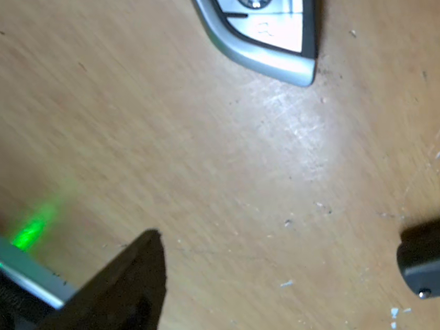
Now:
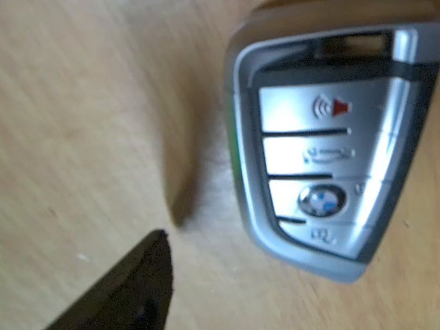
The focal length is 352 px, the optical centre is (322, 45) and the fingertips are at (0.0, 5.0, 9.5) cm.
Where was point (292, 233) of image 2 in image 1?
[243, 31]
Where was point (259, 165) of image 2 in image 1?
out of view
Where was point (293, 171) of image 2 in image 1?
out of view
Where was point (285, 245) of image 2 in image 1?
[242, 45]
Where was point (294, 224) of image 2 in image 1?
[240, 20]
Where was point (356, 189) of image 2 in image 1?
out of view
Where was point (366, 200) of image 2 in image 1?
out of view
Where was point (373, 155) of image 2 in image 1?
out of view
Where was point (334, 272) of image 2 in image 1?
[291, 72]
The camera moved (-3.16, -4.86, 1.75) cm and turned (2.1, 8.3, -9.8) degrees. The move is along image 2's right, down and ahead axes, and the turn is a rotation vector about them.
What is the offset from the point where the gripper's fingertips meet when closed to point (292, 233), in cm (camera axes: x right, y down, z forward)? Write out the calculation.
In image 1: (243, 31)
Lens distortion: small
Without the rotation = (243, 31) rotated by (-2.1, -8.3, 9.8) degrees = (190, 25)
Shift in y = 25 − 233 = -208 px
Pixels from centre = 25 − 45 = -20 px
Depth = (focal length × move down − pixels from centre × move ahead) / shift = (352 × (-4.86) − (-20) × 1.75) / (-208) = (-1710.72 − (-35)) / (-208) = -1675.72 / (-208) = 8.1 cm
Right of the camera ≈ -0.7 cm
Down from the camera ≈ 4.0 cm
From the fingertips = (right, down, depth) − fingertips = (-0.7, 4.0, 8.1) − (0.0, 5.0, 9.5) = (-0.7, -1.0, -1.4) cm
Between the fingers? maybe
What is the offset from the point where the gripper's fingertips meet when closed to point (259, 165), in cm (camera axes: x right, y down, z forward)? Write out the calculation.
In image 1: out of view, so can't triangulate
Estimated depth ≈ 7.4 cm
Right of the camera = (x − centre x) × depth / focal length = (259 − 322) × 7.4 / 352 = -1.3 cm
Down from the camera = (y − centre y) × depth / focal length = (165 − 45) × 7.4 / 352 = 2.5 cm
From the fingertips = (right, down, depth) − fingertips = (-1.3, 2.5, 7.4) − (0.0, 5.0, 9.5) = (-1.3, -2.5, -2.1) cm
Between the fingers? no
